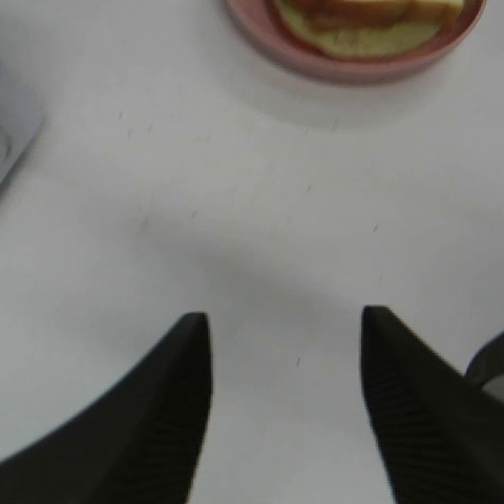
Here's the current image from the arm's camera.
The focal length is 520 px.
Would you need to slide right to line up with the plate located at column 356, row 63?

yes

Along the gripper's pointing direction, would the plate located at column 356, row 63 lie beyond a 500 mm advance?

no

